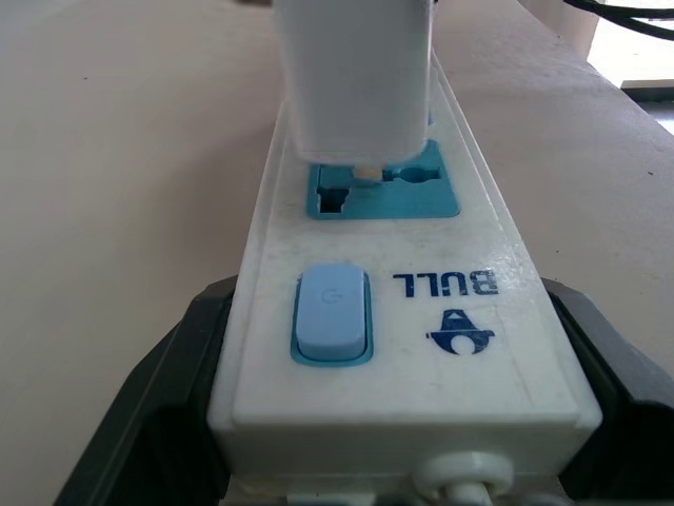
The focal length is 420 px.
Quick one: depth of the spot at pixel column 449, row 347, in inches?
It's 2.6 in away.

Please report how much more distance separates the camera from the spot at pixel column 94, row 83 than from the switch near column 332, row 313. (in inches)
It's 6.2 in farther away.

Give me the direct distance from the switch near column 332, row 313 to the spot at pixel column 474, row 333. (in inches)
0.9 in

